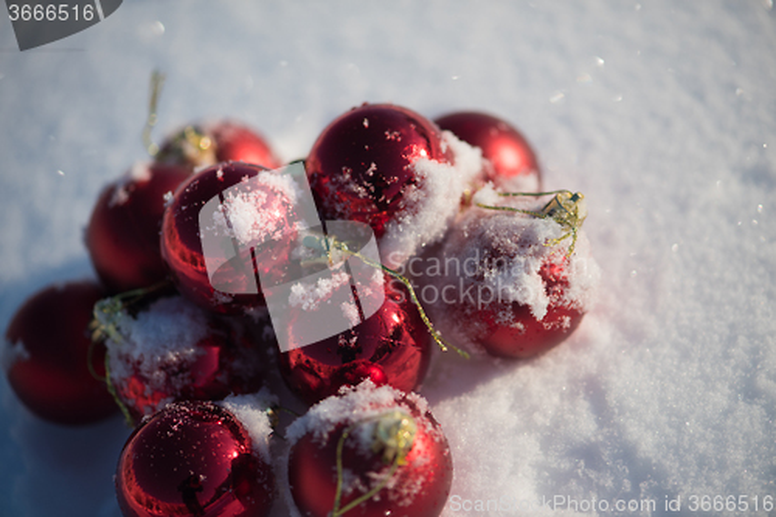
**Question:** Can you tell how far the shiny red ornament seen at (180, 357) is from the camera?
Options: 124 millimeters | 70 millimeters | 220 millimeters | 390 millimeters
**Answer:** 220 millimeters

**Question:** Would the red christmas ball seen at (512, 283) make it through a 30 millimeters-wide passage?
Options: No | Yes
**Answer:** No

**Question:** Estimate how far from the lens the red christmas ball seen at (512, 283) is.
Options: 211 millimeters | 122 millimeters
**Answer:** 211 millimeters

